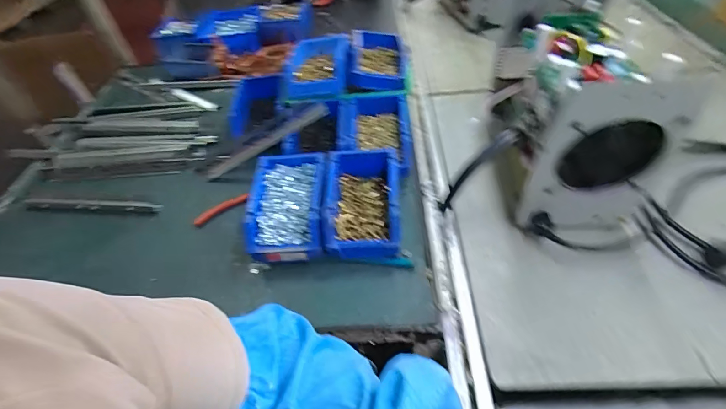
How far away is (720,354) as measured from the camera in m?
0.397

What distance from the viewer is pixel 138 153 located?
0.714 metres

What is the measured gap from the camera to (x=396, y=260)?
0.503 meters

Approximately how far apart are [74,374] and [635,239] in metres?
0.584

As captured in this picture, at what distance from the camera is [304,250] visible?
0.497 metres

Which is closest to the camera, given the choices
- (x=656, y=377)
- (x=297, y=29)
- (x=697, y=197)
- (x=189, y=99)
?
(x=656, y=377)

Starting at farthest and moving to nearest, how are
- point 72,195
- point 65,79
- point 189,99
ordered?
point 65,79
point 189,99
point 72,195

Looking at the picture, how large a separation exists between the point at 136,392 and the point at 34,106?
1.851 metres

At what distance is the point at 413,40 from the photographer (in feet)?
3.179

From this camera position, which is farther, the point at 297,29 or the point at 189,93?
the point at 297,29

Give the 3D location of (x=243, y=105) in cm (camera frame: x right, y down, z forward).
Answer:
(-26.9, -22.2, 82.1)

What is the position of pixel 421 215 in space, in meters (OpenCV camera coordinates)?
(0.092, 0.018, 0.577)

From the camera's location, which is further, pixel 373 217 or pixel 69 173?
pixel 69 173

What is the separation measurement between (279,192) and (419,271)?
0.239 m

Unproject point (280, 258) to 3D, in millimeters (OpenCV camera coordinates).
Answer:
(-115, 74, 504)

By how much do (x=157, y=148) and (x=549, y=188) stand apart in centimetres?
70.7

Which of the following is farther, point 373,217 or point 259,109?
point 259,109

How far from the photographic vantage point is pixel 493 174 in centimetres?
54.1

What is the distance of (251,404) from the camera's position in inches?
10.41

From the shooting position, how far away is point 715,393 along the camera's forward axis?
38.6cm

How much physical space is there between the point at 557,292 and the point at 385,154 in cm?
30.4

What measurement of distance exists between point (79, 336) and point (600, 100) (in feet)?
1.496

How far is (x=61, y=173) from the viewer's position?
2.326 ft
